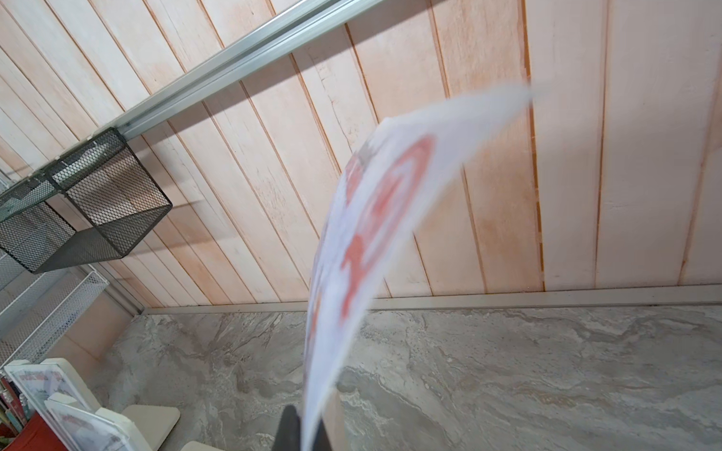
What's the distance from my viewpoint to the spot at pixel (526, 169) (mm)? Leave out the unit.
372

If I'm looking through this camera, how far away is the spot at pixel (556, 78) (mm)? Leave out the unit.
322

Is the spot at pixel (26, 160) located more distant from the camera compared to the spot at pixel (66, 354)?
no

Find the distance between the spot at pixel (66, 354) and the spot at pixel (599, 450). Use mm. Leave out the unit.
953

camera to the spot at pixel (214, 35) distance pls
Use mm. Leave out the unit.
351

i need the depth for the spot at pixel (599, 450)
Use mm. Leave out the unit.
314

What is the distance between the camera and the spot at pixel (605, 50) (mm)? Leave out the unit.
305

